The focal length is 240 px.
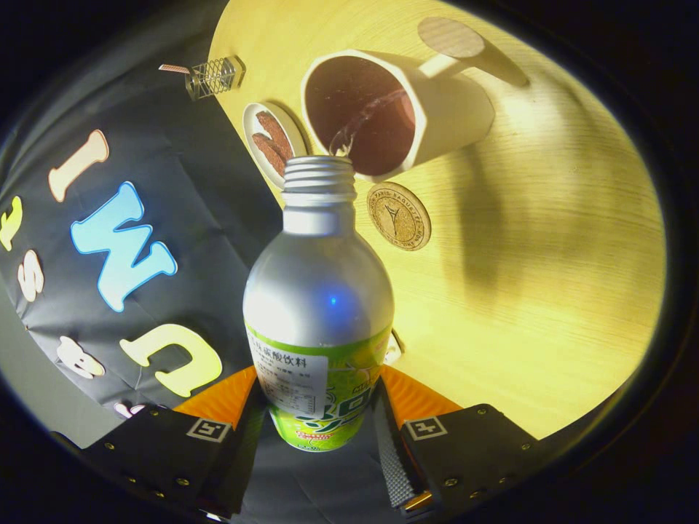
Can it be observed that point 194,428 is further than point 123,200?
No

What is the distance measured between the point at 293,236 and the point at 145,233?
0.65 meters

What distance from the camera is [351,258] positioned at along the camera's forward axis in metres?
0.08

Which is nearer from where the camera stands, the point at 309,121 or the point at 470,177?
the point at 309,121

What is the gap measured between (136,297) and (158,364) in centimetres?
27.1

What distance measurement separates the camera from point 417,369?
1.851ft

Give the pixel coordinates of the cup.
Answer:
(400, 108)

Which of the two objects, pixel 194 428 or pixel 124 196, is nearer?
pixel 194 428

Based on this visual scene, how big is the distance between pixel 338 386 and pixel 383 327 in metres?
0.03

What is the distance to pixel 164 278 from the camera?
0.50 meters

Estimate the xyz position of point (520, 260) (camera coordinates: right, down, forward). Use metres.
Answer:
(0.170, -0.004, 0.191)

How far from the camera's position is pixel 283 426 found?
10.4 centimetres

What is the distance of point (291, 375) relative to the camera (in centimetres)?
8.1

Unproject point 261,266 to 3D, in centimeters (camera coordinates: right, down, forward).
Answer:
(-3.2, 0.2, 8.4)

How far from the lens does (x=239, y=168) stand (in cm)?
55.9

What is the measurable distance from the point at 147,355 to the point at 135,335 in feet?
0.29

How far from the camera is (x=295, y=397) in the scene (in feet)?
0.28

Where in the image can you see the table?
(560,277)

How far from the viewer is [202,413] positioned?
6.8 cm
